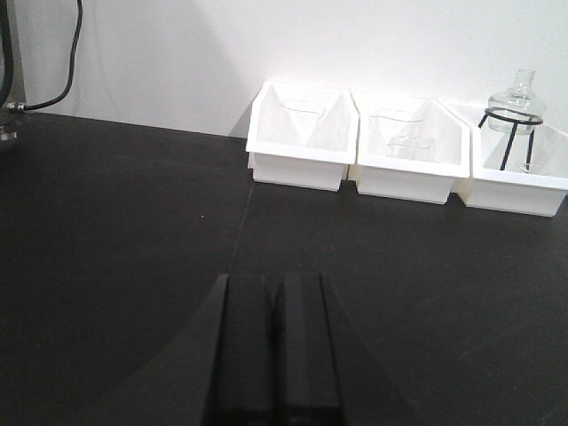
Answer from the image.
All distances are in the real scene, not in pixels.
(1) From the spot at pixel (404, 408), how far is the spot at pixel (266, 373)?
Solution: 2.4 centimetres
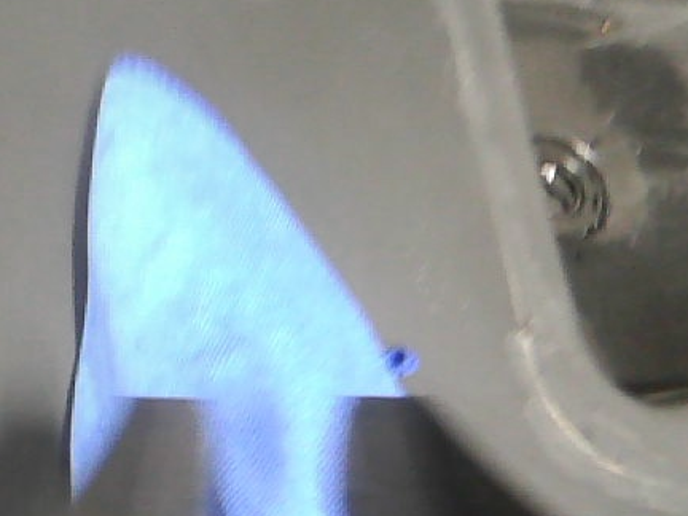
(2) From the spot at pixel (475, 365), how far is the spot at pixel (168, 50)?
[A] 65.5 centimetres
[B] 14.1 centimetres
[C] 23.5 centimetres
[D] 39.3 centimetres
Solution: B
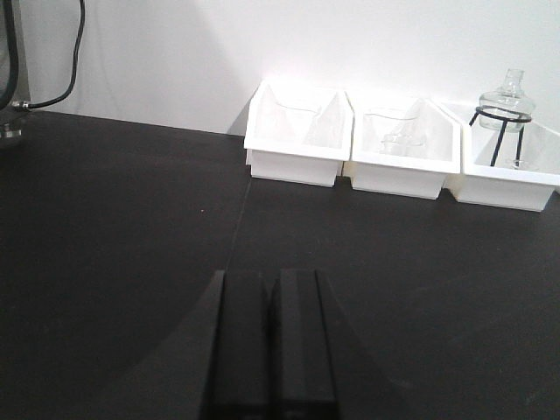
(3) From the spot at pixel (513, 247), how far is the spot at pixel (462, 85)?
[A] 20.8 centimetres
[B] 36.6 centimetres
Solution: B
